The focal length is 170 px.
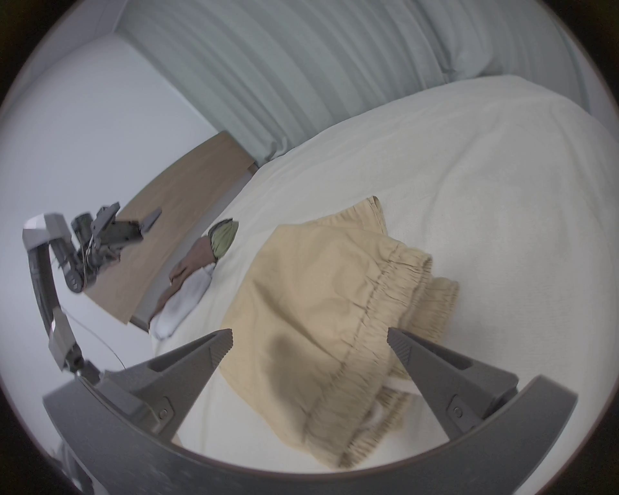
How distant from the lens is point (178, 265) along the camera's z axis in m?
0.549

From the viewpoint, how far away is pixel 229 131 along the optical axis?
1.112 metres

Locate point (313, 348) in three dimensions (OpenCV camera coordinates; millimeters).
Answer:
(4, 86, 130)

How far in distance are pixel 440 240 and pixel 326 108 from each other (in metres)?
1.174

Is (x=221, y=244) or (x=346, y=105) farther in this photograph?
(x=346, y=105)

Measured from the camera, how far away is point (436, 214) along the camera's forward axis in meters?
0.156

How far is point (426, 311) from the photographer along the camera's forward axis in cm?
11.2

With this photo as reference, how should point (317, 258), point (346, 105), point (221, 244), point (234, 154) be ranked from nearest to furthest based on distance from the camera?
1. point (317, 258)
2. point (221, 244)
3. point (346, 105)
4. point (234, 154)

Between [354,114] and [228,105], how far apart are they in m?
0.934

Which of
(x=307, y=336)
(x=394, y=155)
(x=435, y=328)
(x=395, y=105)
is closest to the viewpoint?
(x=435, y=328)

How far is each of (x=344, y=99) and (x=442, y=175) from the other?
3.311ft

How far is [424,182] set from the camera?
0.641 ft

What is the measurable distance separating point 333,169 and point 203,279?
475 millimetres

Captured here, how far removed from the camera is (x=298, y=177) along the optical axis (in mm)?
538

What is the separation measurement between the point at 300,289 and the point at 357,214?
0.122 meters

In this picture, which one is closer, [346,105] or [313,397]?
[313,397]

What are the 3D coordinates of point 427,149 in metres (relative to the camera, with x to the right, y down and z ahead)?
(0.219, -0.182, 0.241)

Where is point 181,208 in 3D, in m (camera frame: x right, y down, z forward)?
(-0.793, -0.243, 0.871)

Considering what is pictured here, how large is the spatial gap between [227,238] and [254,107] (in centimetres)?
109.4

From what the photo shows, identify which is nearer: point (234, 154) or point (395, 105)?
point (395, 105)

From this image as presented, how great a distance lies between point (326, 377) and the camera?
0.359 feet

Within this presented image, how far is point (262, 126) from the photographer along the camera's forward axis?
107.2 cm

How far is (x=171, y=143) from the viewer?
859 millimetres
